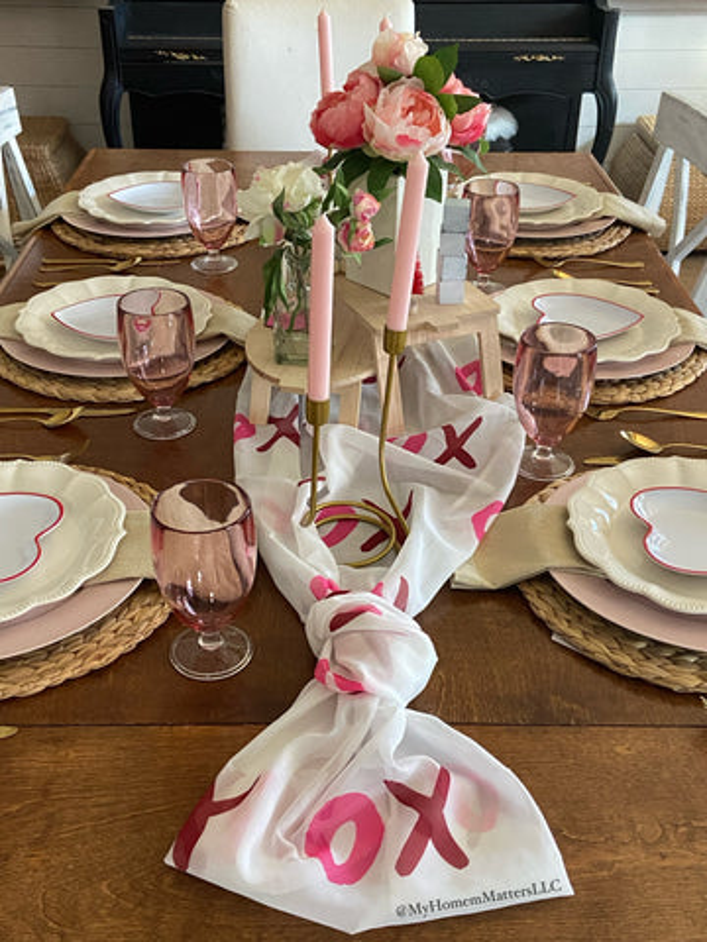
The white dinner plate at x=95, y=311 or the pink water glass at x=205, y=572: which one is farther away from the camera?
white dinner plate
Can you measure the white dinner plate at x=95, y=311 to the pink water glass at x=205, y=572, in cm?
77.3
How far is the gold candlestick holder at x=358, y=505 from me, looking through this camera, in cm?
174.0
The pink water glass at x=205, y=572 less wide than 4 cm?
no
